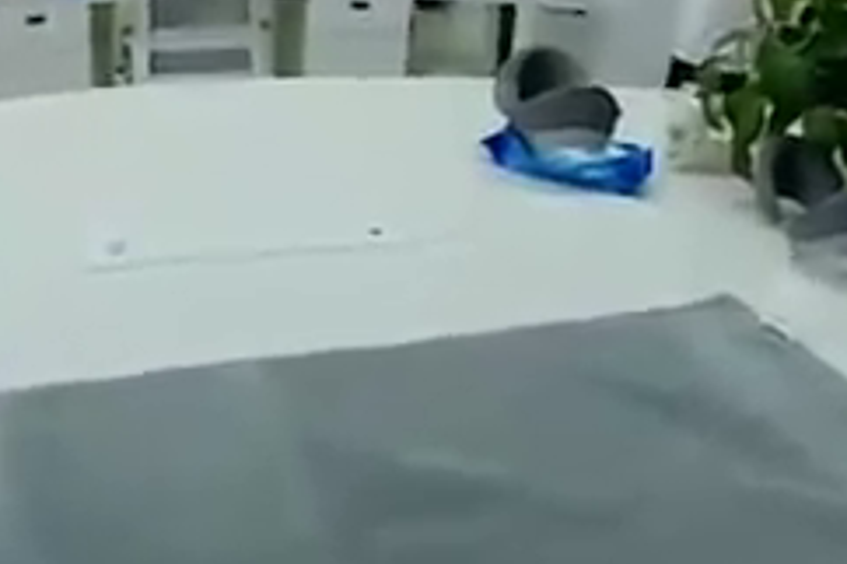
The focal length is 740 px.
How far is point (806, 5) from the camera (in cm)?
68.3
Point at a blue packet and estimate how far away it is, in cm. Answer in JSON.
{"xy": [614, 169], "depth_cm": 71.5}
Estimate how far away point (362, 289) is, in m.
0.50
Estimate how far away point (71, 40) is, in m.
2.35
